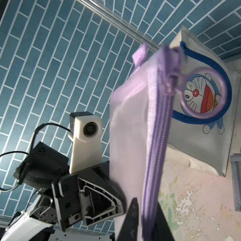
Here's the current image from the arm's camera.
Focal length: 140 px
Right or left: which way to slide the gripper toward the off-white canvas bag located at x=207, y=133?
Right
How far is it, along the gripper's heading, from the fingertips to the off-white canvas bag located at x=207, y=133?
24.0 centimetres
